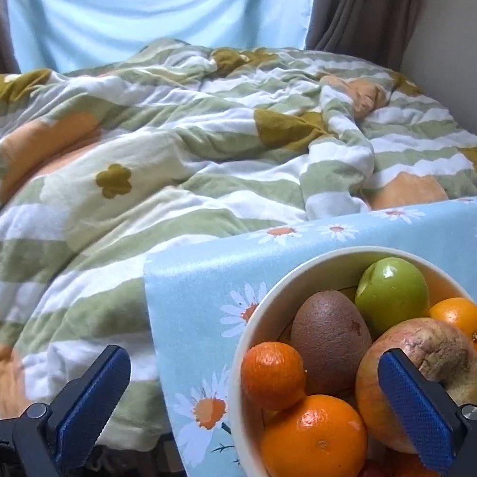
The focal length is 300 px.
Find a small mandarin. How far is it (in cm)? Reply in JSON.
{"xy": [273, 376], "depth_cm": 13.4}
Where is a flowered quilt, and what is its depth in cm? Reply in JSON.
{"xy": [115, 187], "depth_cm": 46.1}
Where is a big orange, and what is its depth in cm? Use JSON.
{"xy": [313, 445], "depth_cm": 11.6}
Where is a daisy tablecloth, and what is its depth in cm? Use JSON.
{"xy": [191, 278], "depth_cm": 21.5}
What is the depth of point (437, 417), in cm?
6.5
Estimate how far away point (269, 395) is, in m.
0.134
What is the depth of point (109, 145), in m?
0.478
